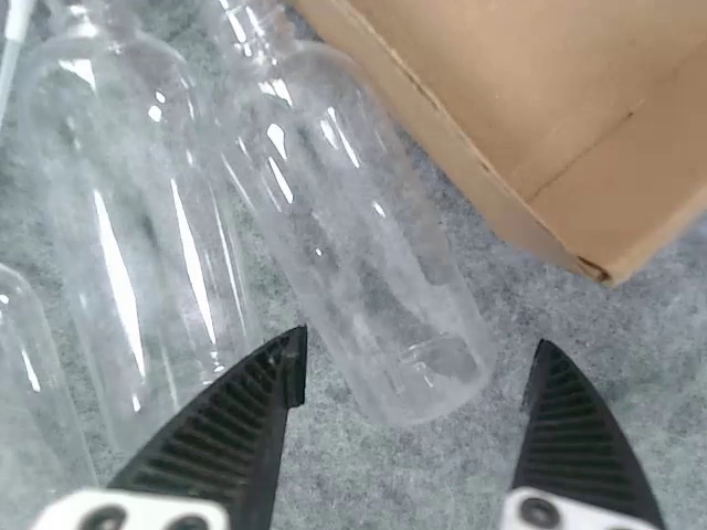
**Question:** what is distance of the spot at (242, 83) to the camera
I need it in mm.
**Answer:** 145 millimetres

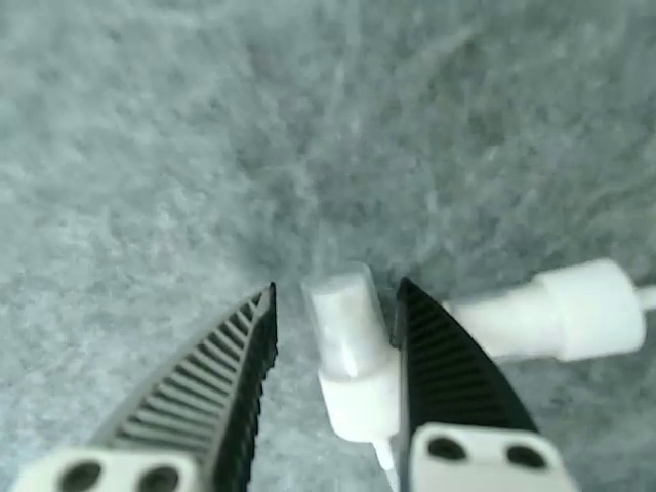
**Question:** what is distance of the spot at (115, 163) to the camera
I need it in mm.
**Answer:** 118 millimetres

